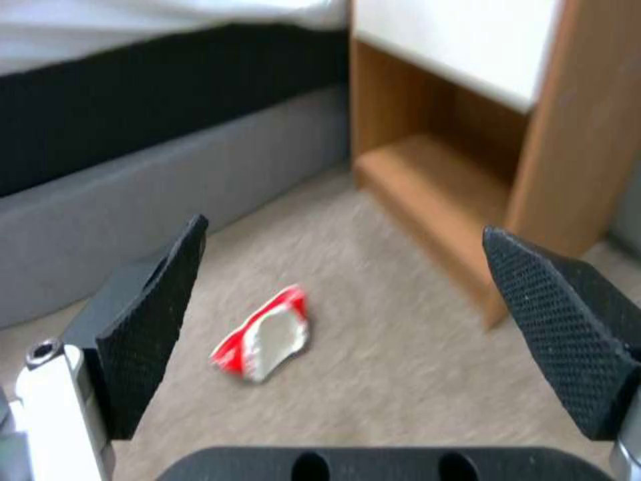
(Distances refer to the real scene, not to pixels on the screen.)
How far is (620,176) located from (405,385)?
43.3 centimetres

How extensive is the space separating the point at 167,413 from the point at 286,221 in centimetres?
34.9

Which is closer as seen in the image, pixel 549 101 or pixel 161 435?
pixel 549 101

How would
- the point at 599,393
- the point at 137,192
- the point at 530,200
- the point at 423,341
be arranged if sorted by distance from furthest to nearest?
1. the point at 137,192
2. the point at 423,341
3. the point at 530,200
4. the point at 599,393

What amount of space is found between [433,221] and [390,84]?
0.856ft

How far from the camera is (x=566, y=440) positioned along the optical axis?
0.390m

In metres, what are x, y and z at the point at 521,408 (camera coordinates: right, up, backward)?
(0.251, -0.157, -0.416)

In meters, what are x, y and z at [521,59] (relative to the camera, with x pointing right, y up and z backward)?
(0.218, 0.153, -0.358)

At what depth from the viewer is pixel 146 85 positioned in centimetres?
55.3

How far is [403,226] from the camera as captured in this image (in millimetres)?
651

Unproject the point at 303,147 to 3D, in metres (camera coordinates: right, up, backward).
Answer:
(-0.046, 0.166, -0.759)

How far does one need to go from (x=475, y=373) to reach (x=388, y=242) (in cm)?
24.0

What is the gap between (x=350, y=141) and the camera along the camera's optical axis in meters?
0.821

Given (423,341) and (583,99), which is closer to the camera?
(583,99)

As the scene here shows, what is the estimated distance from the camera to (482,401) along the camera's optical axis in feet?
1.397

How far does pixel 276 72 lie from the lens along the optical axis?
65.0cm

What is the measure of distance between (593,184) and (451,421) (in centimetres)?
33.8

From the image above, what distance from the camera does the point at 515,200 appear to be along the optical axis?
0.413m

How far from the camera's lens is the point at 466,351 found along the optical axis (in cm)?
47.2

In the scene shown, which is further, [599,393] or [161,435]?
[161,435]

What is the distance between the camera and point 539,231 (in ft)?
1.473

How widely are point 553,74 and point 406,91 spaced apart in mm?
423

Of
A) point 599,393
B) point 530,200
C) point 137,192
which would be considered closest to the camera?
point 599,393
